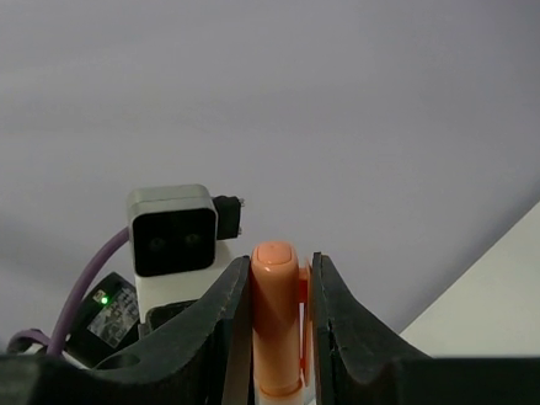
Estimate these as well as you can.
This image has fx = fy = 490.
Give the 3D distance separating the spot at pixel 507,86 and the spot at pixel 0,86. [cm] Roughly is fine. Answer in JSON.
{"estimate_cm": 68}
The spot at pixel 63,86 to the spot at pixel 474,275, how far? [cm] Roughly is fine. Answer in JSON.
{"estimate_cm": 61}
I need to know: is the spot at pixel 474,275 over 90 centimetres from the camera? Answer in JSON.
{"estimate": false}
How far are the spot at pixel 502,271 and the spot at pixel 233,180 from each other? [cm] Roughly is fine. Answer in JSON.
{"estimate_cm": 38}
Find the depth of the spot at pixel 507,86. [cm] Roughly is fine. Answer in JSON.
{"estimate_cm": 65}
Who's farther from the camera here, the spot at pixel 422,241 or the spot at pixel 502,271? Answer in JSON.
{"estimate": "spot at pixel 422,241"}
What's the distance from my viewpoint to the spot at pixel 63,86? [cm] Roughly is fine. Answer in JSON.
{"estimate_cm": 66}
